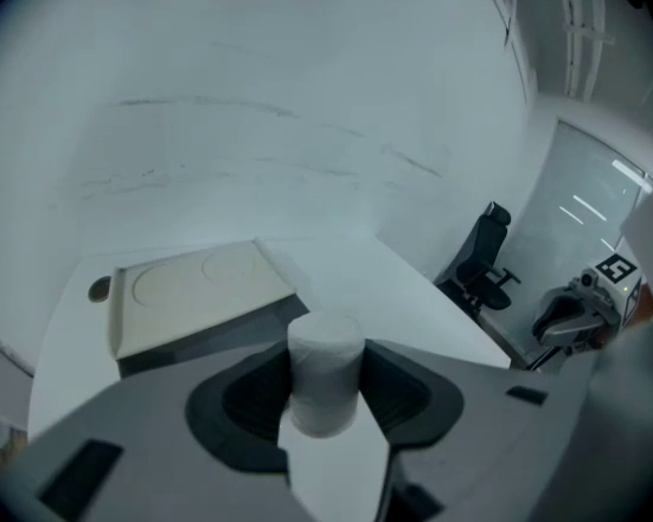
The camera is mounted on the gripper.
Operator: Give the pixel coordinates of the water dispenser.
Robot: no water dispenser visible
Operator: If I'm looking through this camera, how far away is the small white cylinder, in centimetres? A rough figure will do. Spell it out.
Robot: eight centimetres
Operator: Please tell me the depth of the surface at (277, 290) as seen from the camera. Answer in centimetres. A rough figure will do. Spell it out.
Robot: twenty-five centimetres
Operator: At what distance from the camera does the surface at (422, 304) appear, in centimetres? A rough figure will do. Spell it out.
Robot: forty-two centimetres
